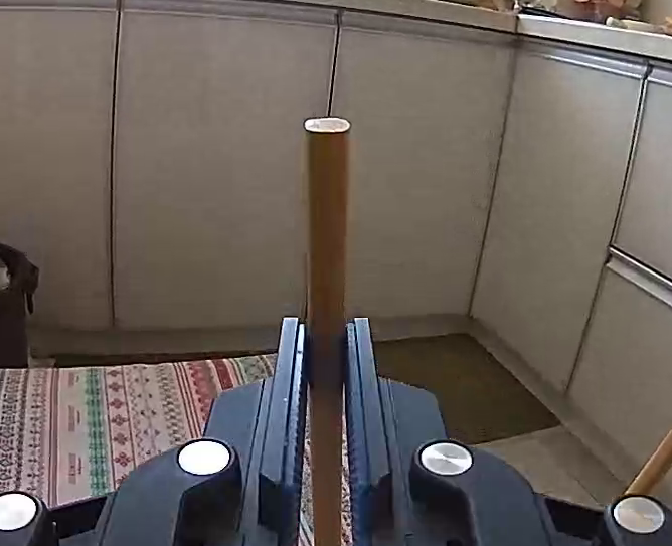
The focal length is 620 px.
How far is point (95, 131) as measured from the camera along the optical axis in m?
1.02

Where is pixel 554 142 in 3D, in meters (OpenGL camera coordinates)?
(0.428, 0.247, -1.139)

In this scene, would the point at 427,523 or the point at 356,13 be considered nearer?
the point at 427,523

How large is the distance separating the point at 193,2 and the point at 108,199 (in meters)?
0.39

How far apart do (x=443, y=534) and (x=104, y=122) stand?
107.7cm

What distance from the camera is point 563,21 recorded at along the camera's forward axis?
3.429 feet

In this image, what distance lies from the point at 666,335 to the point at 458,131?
1.994 feet

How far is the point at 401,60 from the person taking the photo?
1154 mm

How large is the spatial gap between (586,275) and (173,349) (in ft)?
2.72

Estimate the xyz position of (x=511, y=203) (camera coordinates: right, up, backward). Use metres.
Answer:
(0.376, 0.143, -1.288)

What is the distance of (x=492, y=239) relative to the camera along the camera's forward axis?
4.490 feet

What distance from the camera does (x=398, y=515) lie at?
0.08m

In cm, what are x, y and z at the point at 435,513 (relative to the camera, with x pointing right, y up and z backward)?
(1.3, -3.3, -7.9)

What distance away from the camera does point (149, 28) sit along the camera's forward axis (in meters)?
0.98

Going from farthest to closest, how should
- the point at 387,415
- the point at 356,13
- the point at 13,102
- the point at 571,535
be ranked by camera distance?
the point at 356,13 → the point at 13,102 → the point at 387,415 → the point at 571,535

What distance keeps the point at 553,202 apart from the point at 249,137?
1.960ft

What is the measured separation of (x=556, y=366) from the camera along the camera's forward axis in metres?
1.17

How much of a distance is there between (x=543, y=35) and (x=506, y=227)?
1.373ft

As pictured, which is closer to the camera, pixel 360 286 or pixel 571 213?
pixel 571 213

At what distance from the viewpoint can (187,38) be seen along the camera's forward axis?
1006 millimetres

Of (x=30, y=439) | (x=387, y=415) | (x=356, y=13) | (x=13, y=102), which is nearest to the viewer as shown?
(x=387, y=415)

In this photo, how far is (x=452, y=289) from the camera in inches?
56.36

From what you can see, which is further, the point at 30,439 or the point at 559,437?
the point at 559,437
